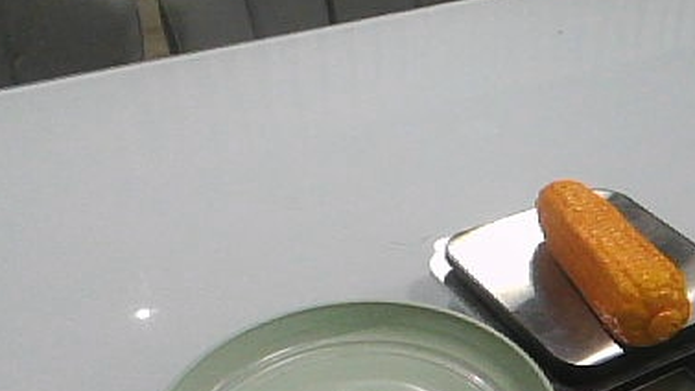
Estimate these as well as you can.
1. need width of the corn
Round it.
5 cm
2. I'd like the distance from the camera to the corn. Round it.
46 cm
